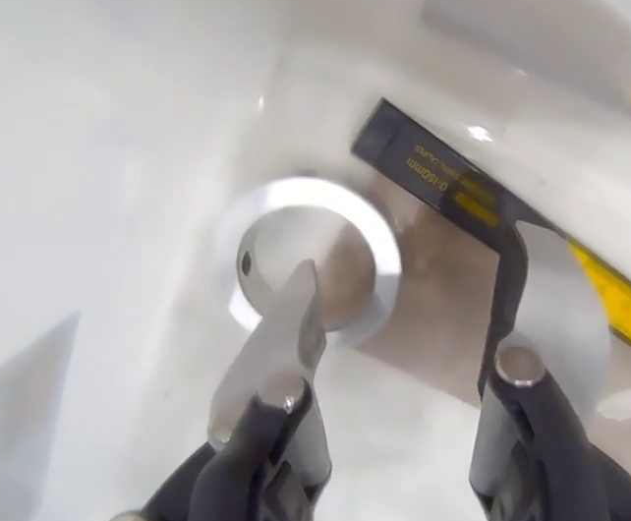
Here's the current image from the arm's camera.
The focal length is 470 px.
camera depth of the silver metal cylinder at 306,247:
14 cm.
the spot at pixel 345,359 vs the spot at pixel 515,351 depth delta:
7 cm.
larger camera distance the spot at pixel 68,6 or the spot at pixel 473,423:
The spot at pixel 473,423.
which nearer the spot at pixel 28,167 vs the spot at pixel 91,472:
The spot at pixel 28,167.
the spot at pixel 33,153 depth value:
14 cm.
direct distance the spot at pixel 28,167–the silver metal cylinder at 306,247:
8 cm.
